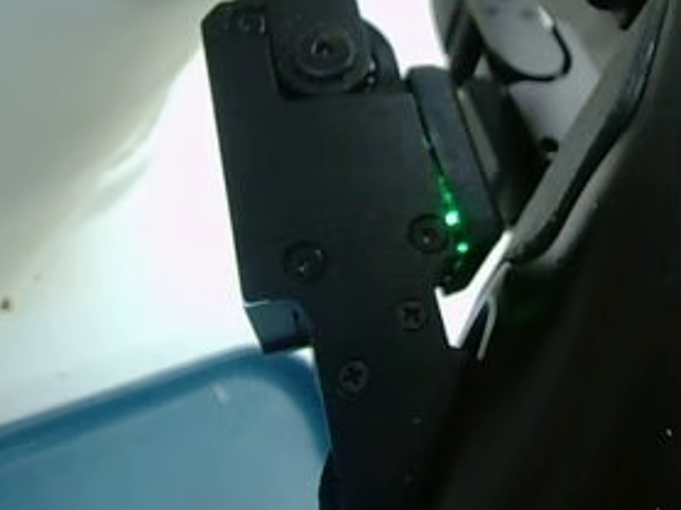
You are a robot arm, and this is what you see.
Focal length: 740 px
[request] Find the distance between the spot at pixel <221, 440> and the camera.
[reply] Approx. 26 cm
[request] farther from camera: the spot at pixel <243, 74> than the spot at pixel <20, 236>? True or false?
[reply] False
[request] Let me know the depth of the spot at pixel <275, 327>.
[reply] Approx. 8 cm
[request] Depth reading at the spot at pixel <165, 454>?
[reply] Approx. 25 cm
